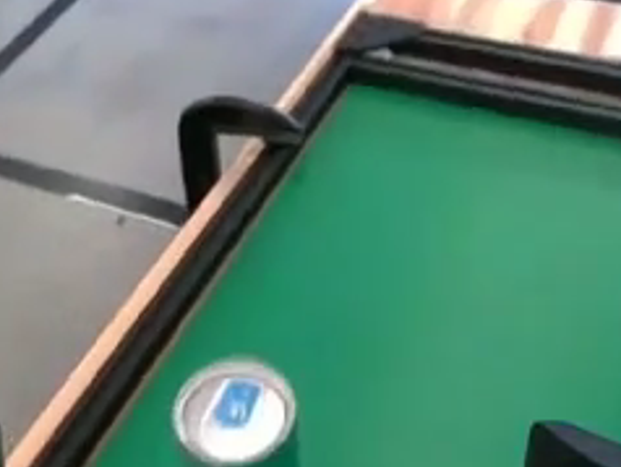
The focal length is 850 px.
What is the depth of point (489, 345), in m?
0.528
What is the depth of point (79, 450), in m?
0.511
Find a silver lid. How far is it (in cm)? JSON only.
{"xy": [236, 405], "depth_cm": 36.1}
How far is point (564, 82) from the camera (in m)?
0.673
